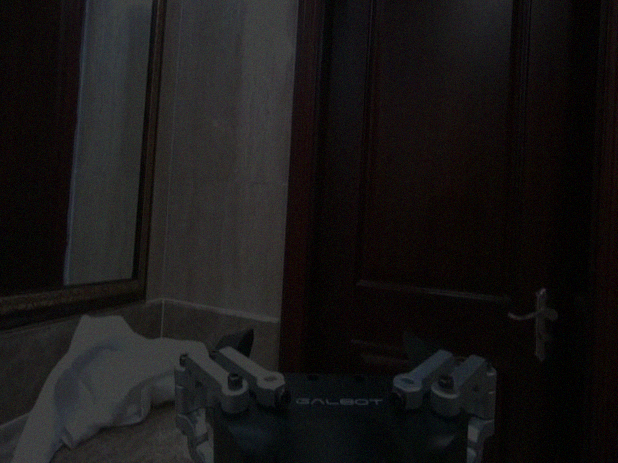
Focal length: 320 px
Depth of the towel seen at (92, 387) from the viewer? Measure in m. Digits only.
0.572

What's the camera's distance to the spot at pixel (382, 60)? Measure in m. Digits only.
0.946

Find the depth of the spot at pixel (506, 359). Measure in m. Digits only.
0.881

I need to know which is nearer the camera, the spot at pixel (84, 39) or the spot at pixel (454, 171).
spot at pixel (454, 171)

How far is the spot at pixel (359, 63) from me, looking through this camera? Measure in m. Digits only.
0.958

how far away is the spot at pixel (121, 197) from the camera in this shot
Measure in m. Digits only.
1.027

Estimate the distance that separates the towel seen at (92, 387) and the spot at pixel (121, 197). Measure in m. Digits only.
0.590

